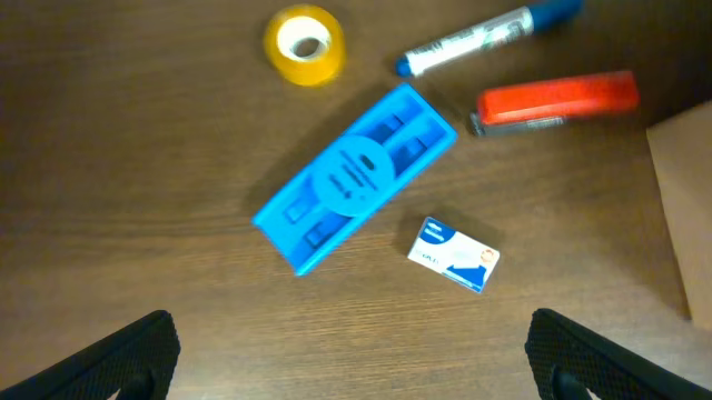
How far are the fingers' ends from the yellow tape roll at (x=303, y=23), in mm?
roughly 238 mm
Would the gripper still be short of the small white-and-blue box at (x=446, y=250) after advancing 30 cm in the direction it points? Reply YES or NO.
NO
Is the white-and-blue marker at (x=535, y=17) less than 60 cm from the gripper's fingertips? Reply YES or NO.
YES
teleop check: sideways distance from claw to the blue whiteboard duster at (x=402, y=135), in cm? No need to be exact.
3 cm right
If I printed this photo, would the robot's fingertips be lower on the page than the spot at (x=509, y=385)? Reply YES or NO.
NO
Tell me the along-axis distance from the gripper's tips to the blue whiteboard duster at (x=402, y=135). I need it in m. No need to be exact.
roughly 0.16 m
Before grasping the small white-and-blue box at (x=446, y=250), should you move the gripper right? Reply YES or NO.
YES
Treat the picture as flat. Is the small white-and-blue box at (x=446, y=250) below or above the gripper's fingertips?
above
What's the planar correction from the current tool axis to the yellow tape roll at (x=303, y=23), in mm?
39 mm left, then 73 mm up
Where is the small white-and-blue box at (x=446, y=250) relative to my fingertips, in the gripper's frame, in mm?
59 mm right, then 61 mm down, then 127 mm forward
